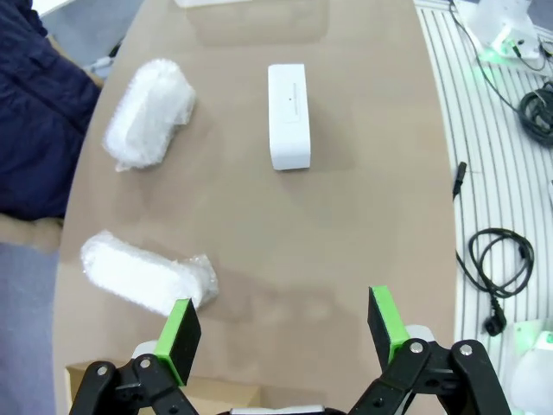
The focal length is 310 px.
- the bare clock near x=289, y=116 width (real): 0.047 m
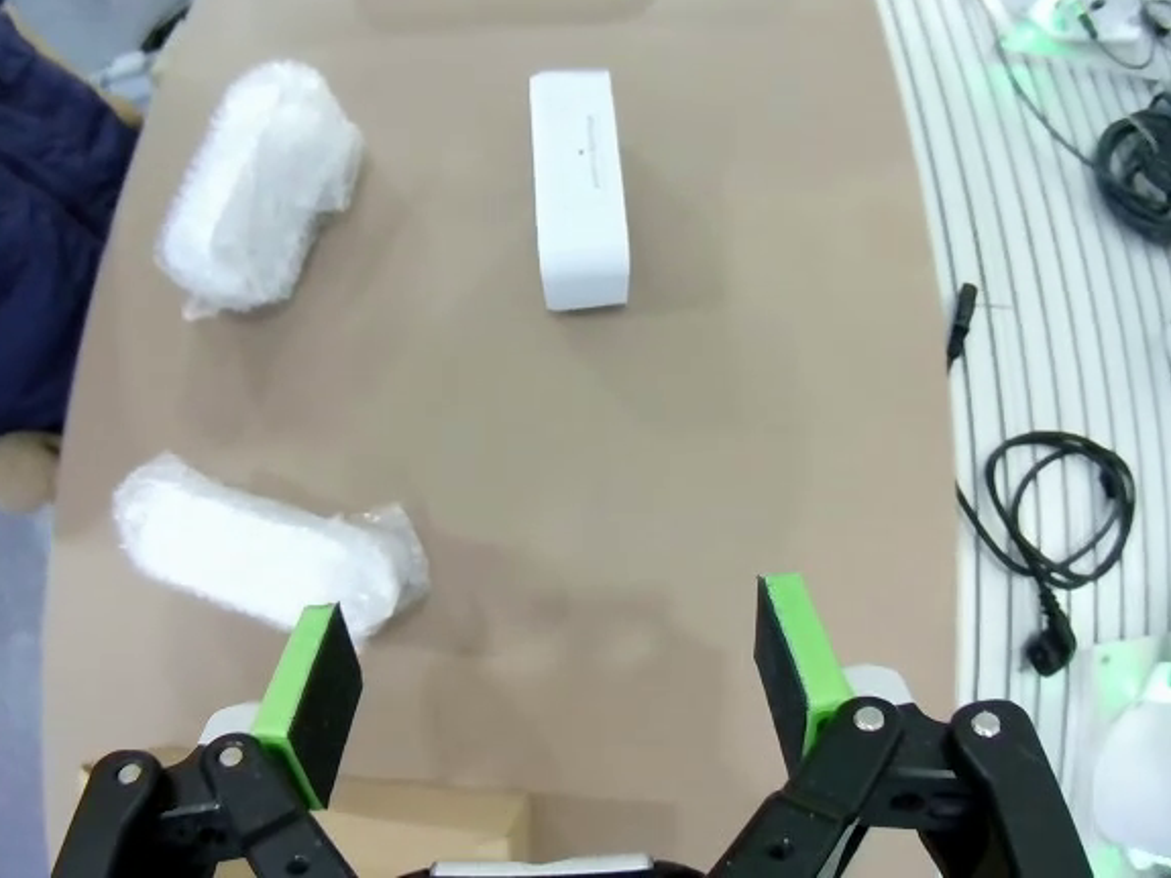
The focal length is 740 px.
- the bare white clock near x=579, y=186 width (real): 0.047 m
